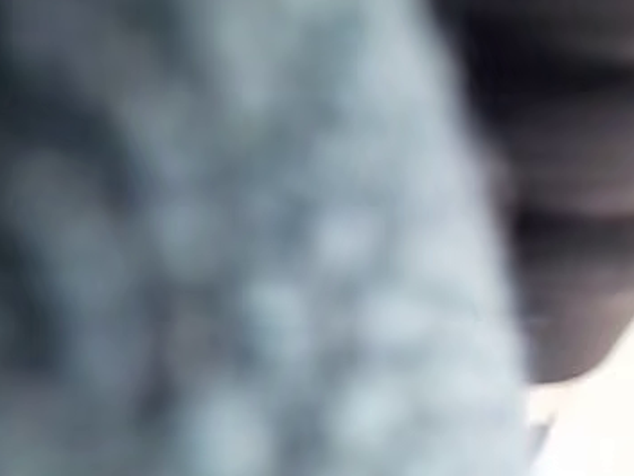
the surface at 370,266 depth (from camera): 6.2 centimeters
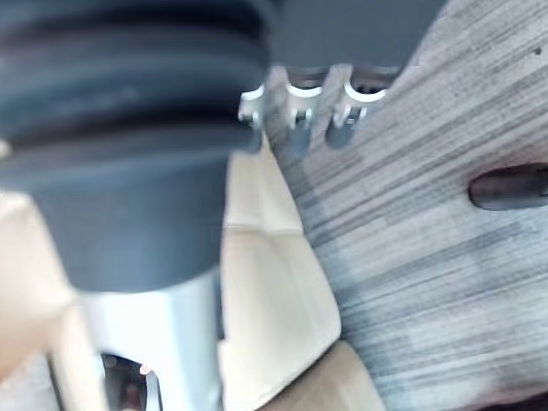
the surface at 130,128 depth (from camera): 4.6 centimeters
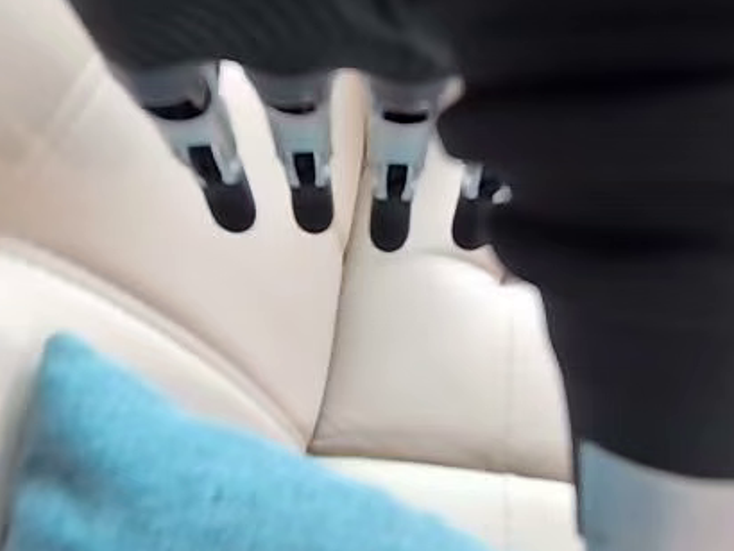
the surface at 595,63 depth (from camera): 4.4 centimeters
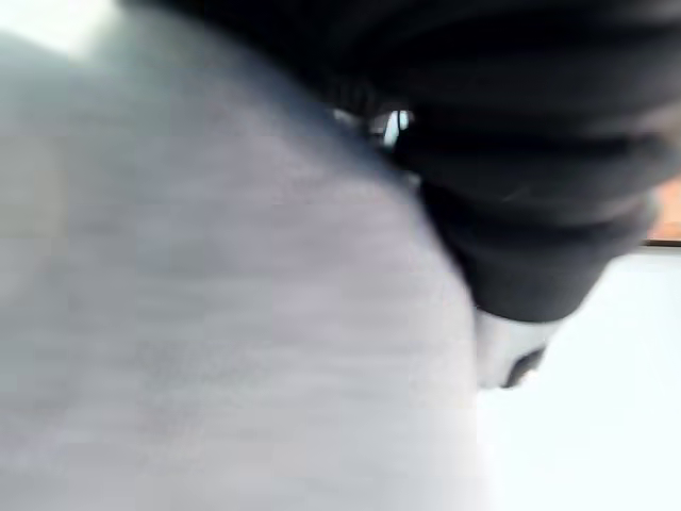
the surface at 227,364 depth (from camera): 6.1 centimeters
